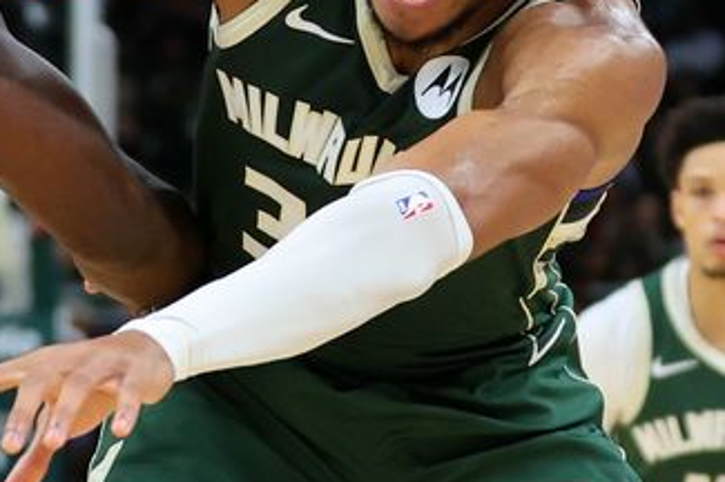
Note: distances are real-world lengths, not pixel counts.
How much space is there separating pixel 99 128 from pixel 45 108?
119mm

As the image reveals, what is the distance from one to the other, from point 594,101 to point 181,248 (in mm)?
807

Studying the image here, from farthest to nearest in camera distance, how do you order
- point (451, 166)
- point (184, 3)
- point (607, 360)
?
point (184, 3)
point (607, 360)
point (451, 166)

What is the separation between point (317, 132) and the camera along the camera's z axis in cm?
388

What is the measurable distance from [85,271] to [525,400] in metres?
0.77

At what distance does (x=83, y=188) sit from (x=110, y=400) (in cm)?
108

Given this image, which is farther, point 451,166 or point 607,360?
point 607,360

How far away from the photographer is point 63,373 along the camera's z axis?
9.76 feet

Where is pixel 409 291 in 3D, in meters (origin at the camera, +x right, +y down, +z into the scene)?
(0.06, 0.07, 3.39)

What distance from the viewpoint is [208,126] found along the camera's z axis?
404 cm

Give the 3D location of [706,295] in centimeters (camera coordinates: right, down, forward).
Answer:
(82, 13, 607)

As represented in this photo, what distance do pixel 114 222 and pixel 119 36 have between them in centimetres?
1177

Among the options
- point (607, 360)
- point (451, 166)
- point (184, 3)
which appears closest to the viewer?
point (451, 166)

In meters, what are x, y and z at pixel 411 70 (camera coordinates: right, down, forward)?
(0.08, -0.26, 3.89)

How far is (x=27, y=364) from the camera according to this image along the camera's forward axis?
117 inches

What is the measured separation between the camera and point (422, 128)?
3.82 m

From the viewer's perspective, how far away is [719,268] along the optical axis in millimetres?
6009

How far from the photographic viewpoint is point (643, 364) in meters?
6.00

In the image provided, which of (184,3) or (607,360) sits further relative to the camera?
(184,3)

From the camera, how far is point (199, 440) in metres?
3.99

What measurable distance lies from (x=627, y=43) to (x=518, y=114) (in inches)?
11.1

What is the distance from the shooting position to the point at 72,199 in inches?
160

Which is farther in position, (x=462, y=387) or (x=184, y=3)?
(x=184, y=3)
